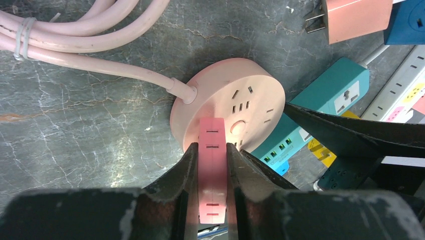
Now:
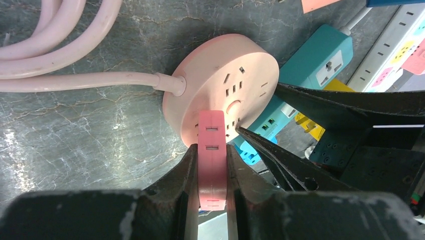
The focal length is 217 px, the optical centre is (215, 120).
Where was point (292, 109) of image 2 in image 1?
[306, 134]
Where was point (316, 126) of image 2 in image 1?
[330, 154]
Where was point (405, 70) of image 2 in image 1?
[416, 111]
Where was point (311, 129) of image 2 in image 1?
[324, 158]
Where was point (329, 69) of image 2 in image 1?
[346, 98]
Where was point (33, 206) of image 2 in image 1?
on the gripper
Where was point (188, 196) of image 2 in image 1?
on the gripper
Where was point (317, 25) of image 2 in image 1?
[337, 58]
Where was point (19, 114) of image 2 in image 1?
[73, 103]
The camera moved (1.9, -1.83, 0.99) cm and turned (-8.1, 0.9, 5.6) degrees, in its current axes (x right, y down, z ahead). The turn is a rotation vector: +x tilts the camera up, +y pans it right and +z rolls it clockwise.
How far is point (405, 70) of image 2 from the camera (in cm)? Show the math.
In image 1: (416, 111)
Lens distortion: small
Without the rotation = (416, 111) rotated by (8.1, -0.9, -5.6) degrees = (411, 61)
Disparity in y = 61 - 70 = -9 px, too small to triangulate
Depth by eye ≈ 50.1 cm
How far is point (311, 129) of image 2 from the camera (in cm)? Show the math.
In image 1: (324, 158)
Lens distortion: small
Without the rotation = (324, 158) rotated by (8.1, -0.9, -5.6) degrees = (320, 116)
Disparity in y = 116 - 129 = -13 px
Pixels from centre = 116 - 120 = -4 px
Depth = (focal length × move down - pixels from centre × move ahead) / disparity = (217 × (-1.83) - (-4) × 0.99) / (-13) = (-397.11 - (-3.96)) / (-13) = -393.15 / (-13) = 30.2 cm
